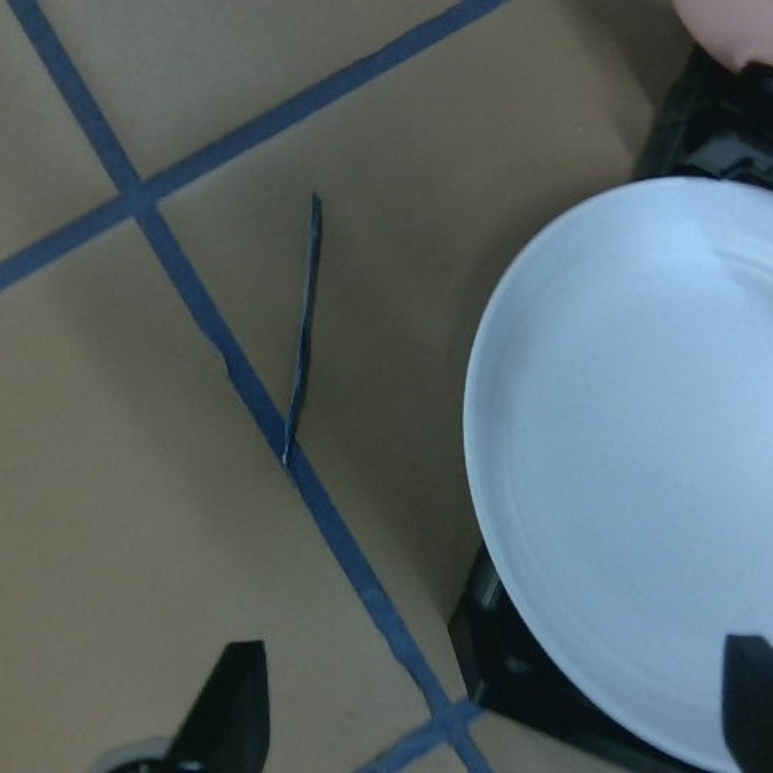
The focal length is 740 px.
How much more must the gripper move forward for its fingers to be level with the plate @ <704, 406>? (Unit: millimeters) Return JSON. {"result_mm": 130}
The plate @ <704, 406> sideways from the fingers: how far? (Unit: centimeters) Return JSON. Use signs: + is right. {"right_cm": 9.2}
